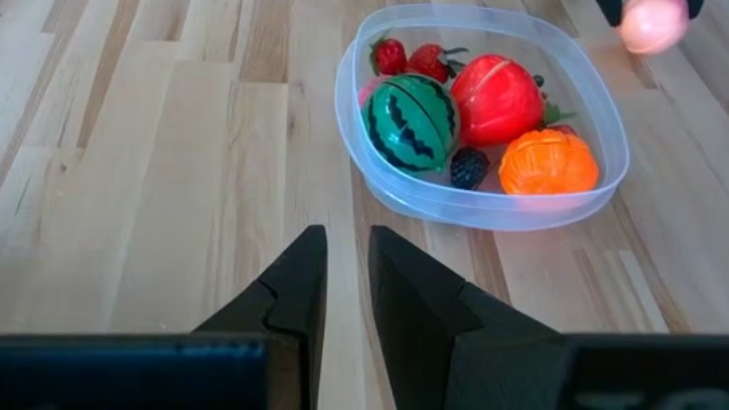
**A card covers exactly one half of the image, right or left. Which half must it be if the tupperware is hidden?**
right

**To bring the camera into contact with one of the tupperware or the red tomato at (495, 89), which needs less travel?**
the red tomato

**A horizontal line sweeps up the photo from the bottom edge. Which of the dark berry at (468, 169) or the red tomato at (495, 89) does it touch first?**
the dark berry

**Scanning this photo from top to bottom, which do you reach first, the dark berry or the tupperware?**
the tupperware

